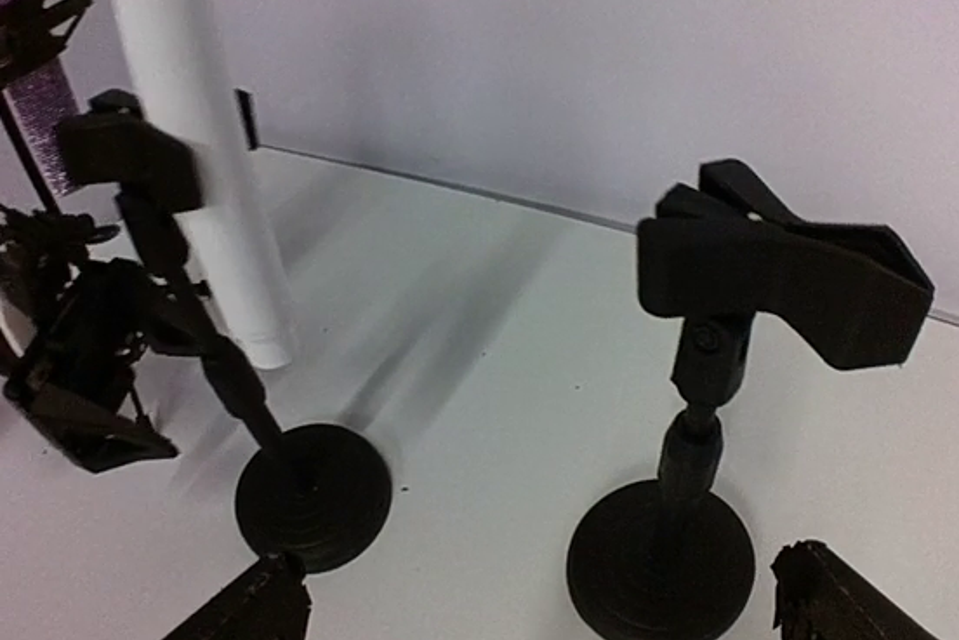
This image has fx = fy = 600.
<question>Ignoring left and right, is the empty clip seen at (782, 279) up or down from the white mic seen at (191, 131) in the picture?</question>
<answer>down</answer>
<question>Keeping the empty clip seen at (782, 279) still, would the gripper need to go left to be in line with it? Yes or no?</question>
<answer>no</answer>
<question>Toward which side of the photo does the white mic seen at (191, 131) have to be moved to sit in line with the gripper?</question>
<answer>right</answer>
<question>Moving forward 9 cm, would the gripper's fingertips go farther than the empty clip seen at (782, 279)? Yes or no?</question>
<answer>yes</answer>
